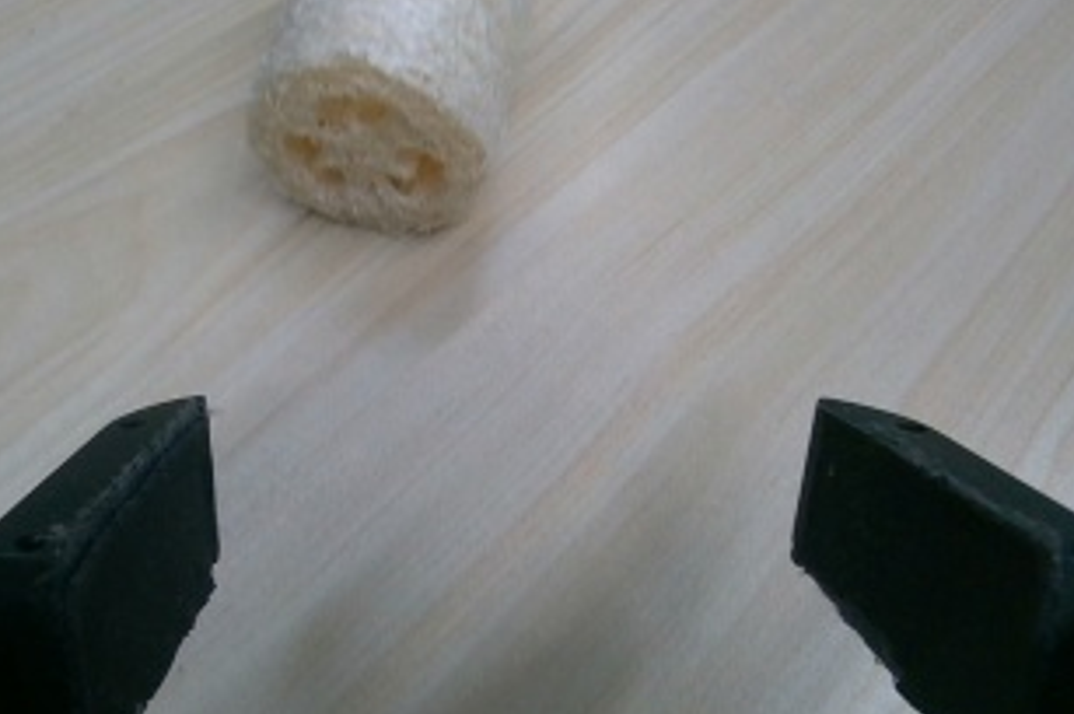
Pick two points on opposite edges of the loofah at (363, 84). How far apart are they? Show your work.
Real size: about 4.4 cm
Opposite edges: (265, 66), (506, 112)
Apparent size = sqrt((506 - 265)^2 + (112 - 66)^2) = 245 px
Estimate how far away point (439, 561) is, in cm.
13.3
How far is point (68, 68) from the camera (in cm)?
18.7
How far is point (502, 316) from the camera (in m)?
0.15
